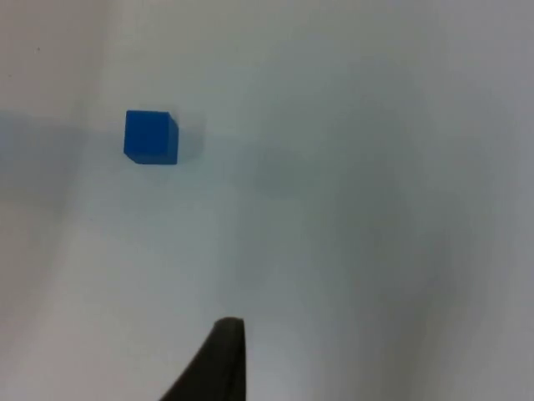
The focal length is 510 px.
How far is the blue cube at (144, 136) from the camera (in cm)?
38.0
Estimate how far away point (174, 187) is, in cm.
38.2
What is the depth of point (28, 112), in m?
0.397
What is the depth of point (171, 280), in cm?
37.2
